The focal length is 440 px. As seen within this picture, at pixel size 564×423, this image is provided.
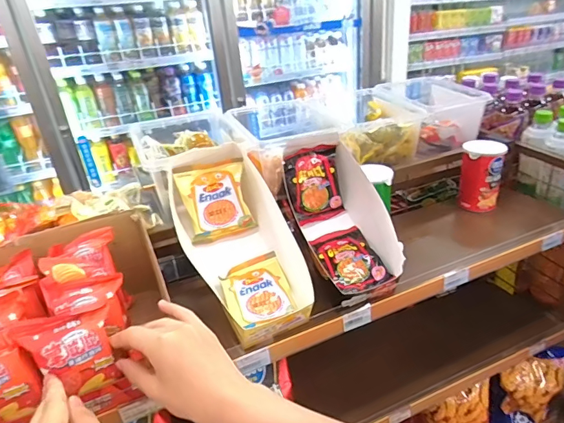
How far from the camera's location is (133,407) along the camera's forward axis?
1.473 ft

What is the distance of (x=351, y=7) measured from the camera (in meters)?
2.175

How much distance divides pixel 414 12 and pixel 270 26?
1095 millimetres

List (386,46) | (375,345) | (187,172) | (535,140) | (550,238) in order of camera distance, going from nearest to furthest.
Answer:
(187,172)
(550,238)
(535,140)
(375,345)
(386,46)

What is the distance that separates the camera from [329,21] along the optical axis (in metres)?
2.099

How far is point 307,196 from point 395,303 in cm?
19.9

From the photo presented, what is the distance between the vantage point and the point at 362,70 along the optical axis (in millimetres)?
2293

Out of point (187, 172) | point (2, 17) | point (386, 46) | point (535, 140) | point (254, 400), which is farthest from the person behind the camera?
point (386, 46)

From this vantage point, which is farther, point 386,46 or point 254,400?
point 386,46

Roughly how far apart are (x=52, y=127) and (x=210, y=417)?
1.657 meters

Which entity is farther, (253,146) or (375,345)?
(375,345)

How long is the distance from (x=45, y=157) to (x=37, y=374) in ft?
5.962

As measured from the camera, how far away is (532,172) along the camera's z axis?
32.69 inches

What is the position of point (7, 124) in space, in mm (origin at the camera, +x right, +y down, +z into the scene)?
(-1162, -364, 1967)

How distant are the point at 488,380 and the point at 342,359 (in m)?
0.276

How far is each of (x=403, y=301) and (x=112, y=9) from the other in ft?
5.988

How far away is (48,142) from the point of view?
5.720 ft

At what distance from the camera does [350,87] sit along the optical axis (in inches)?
101.65

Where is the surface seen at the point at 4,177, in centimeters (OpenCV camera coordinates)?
(-106.9, -12.7, 177.5)

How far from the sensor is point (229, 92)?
6.513 feet

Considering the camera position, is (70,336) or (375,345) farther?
(375,345)

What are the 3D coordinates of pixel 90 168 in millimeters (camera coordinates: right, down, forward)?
(-773, -168, 1848)

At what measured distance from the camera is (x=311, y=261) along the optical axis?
532 millimetres
